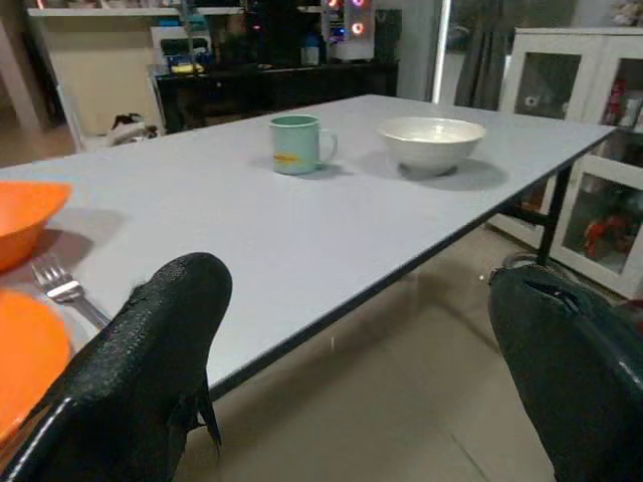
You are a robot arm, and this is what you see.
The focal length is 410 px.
farther from camera: the green mug at 298,144 than the spot at pixel 570,373? Answer yes or no.
Answer: yes
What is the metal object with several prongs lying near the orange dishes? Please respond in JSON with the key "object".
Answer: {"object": "fork"}
How far is the spot at pixel 143,363 to the green mug at 298,144? No need to be exact.
Answer: Taking depth into account, the spot at pixel 143,363 and the green mug at 298,144 are 571mm apart.
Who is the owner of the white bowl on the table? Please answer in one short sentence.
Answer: The owner of the white bowl cannot be determined from the photo.
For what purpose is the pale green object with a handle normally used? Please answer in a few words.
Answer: Holding drinks.
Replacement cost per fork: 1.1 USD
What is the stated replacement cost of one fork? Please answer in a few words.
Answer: 1.1 USD
